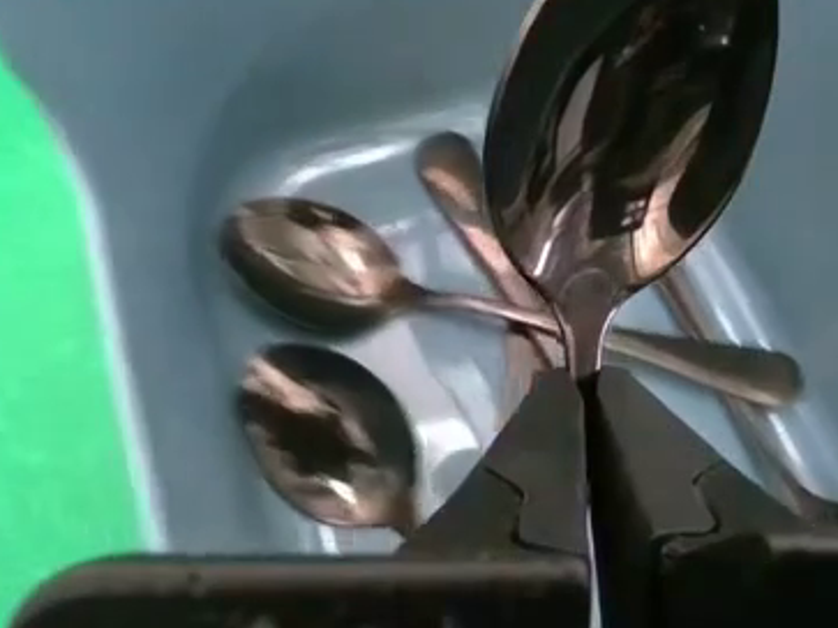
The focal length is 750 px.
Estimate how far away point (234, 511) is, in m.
0.173
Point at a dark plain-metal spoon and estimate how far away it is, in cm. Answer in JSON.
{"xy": [326, 423], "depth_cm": 19.8}
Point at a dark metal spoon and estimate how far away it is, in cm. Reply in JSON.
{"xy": [633, 88], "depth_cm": 10.5}
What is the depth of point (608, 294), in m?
0.111
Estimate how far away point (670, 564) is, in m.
0.061
